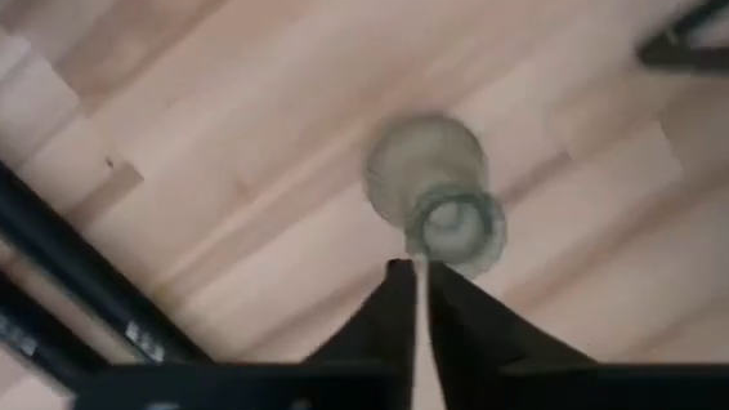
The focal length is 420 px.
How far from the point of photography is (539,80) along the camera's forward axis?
0.731 ft

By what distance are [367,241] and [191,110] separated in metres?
0.124

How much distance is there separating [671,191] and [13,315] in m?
0.405

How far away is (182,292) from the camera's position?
267 millimetres

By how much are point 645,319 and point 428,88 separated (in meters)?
0.210

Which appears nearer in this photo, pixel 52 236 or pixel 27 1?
pixel 27 1

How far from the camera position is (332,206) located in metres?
0.247

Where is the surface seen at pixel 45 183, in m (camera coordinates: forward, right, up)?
(0.249, -0.184, 0.012)

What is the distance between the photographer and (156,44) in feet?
0.734

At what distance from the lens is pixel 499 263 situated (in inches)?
10.06

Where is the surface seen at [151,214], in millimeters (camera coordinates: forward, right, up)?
(252, -126, -6)

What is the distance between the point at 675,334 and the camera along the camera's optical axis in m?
0.268

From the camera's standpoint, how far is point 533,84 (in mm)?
223

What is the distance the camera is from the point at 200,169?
24.3cm

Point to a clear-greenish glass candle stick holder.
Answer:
(434, 205)

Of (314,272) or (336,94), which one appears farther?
(314,272)

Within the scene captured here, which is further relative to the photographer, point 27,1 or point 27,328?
point 27,328

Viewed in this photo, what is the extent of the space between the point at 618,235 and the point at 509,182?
7.9cm
